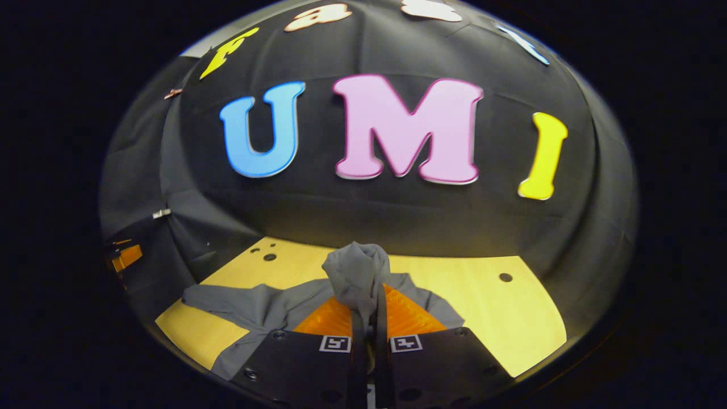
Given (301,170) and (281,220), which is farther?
(281,220)

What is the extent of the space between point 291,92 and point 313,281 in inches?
23.21

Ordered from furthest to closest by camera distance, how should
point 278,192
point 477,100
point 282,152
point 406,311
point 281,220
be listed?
point 281,220
point 278,192
point 282,152
point 477,100
point 406,311

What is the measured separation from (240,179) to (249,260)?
13.25 inches

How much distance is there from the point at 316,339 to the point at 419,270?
0.522m

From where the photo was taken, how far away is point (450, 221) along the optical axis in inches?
19.27

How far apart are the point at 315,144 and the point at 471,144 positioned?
393mm

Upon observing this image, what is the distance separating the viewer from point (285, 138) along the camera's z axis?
1.365 ft

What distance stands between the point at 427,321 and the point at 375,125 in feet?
1.389

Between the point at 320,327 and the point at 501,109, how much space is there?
0.559m

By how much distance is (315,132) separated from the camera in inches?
16.27

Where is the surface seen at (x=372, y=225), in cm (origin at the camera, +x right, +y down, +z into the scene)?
(2.4, 5.7, 54.5)

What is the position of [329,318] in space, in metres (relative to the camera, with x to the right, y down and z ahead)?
(-0.021, 0.074, 0.089)

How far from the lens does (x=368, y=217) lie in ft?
1.739

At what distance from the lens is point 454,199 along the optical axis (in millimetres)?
449

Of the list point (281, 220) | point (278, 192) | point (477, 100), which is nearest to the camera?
point (477, 100)

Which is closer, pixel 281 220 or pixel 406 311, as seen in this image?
pixel 406 311

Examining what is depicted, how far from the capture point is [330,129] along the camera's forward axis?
0.407 metres

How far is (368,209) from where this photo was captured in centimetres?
51.3

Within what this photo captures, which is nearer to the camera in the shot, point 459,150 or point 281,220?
point 459,150

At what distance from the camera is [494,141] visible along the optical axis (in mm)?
343

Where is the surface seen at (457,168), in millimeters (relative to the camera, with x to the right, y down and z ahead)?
(232, -114, 402)

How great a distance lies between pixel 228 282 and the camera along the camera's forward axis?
16.52 inches
